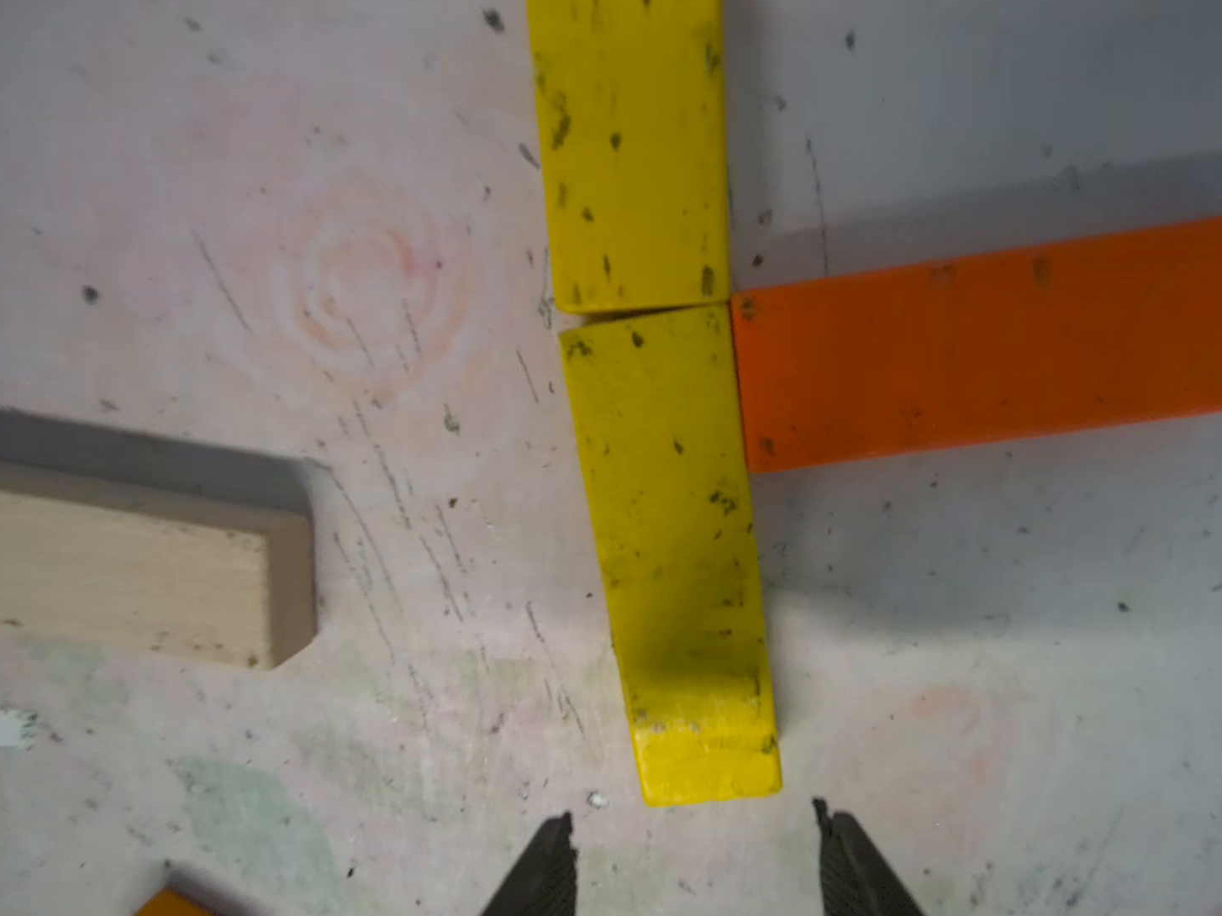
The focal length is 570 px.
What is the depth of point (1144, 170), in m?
0.099
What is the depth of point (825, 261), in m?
0.105
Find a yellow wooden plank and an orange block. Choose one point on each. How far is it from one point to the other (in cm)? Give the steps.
Yellow wooden plank: pixel (651, 377), depth ≈ 9.9 cm
Orange block: pixel (1122, 328), depth ≈ 9.2 cm
Difference in the image plane ≈ 7.7 cm
Depth difference = 9.9 − 9.2 = 0.7 cm
Straight-line distance = √(difference in the image plane² + depth difference²) = √(7.7² + 0.7²) = 7.7 cm
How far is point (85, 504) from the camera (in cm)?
11.2
